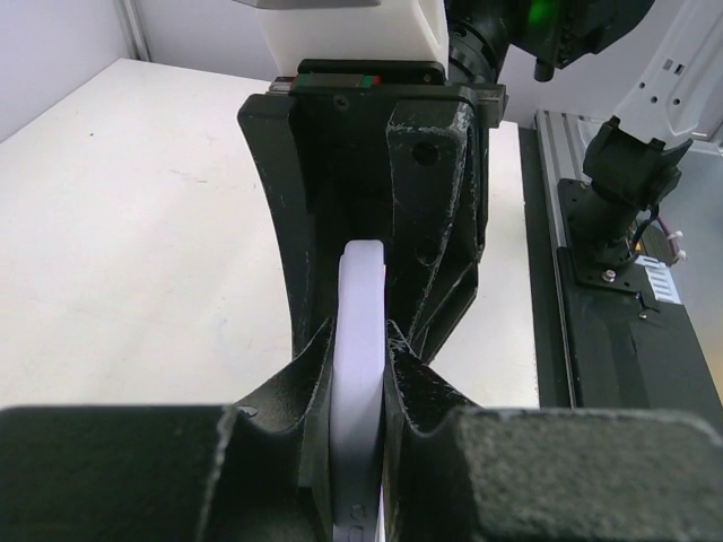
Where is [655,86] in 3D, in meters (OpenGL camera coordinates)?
(0.269, 0.177, -0.404)

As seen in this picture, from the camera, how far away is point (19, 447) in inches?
1.28

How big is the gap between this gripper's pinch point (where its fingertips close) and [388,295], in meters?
0.017

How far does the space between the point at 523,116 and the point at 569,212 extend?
0.290m

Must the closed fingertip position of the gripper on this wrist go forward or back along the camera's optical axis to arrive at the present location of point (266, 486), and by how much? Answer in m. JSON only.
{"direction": "back", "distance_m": 0.098}

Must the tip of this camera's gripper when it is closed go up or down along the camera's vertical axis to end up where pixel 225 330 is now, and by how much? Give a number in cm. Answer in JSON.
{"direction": "down", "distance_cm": 3.2}

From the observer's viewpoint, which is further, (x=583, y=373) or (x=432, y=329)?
(x=583, y=373)

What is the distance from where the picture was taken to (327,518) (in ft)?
0.292

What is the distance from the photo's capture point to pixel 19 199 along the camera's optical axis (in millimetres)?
514

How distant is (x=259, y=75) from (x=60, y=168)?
389 mm

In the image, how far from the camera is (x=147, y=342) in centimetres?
40.1

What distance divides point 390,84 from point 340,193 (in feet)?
0.131

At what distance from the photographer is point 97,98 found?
676mm

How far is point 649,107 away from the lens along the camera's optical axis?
415mm

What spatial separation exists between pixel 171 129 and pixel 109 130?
0.084m

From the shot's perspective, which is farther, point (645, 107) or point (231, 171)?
point (231, 171)

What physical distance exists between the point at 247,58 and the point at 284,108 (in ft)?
2.469

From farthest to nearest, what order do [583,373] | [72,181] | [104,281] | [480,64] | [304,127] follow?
[72,181], [104,281], [583,373], [480,64], [304,127]

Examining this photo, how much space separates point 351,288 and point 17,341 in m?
0.414

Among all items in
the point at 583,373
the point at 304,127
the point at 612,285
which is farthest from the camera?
the point at 612,285

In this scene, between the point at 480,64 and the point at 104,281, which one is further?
the point at 104,281

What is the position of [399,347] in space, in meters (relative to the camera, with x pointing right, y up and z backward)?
(0.009, -0.018, -0.114)

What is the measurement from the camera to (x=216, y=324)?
42.0cm

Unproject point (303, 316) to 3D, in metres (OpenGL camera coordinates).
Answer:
(-0.023, -0.015, -0.172)

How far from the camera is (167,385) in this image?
376mm

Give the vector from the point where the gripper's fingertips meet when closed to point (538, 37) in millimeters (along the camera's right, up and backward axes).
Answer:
(85, 131, -59)

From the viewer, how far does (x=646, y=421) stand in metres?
0.033
